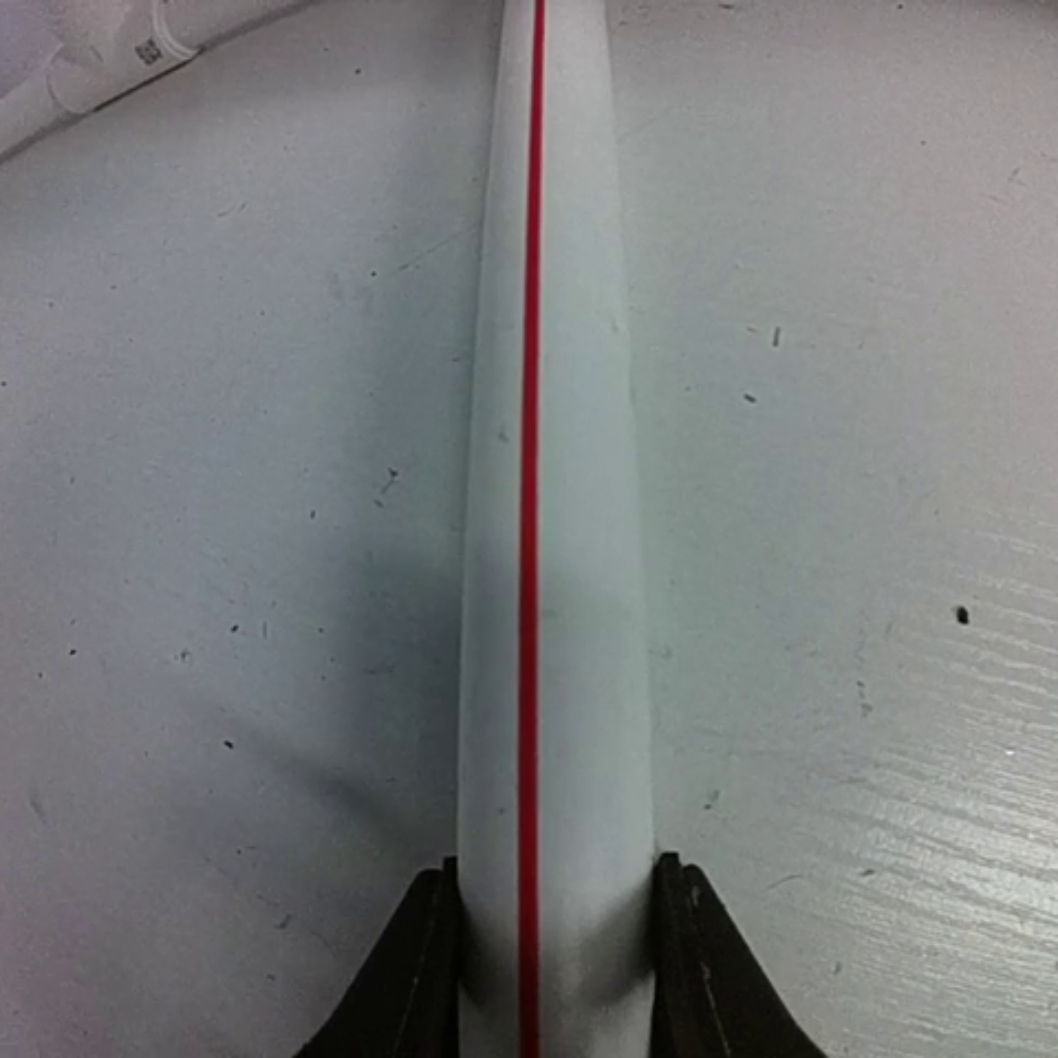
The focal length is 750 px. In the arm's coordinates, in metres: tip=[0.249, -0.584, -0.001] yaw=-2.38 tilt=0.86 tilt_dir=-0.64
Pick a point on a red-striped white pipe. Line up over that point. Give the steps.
Red-striped white pipe: at (556, 721)
Where the gripper would land: (572, 895)
Error right in the picture ≈ -0.003 m
Error up in the picture ≈ 0.025 m
Picture right, in the arm's axes = (cos(yaw), sin(yaw)) = (cos(-2.38), sin(-2.38)) = (-0.724, -0.690)
Picture up, in the arm's axes = (-sin(yaw), cos(yaw)) = (0.690, -0.724)
Move = error right * picture right + error up * picture up = -0.003 * (-0.724, -0.690) + 0.025 * (0.690, -0.724) = (0.019, -0.016) m
New position = tip + move = (0.249, -0.584) + (0.019, -0.016) = (0.268, -0.600) m
Distance to move = sqrt(0.019^2 + (-0.016)^2) = 0.025 m
Lined up before moving (within 0.02 m)? 0.025 >= 0.02, so no
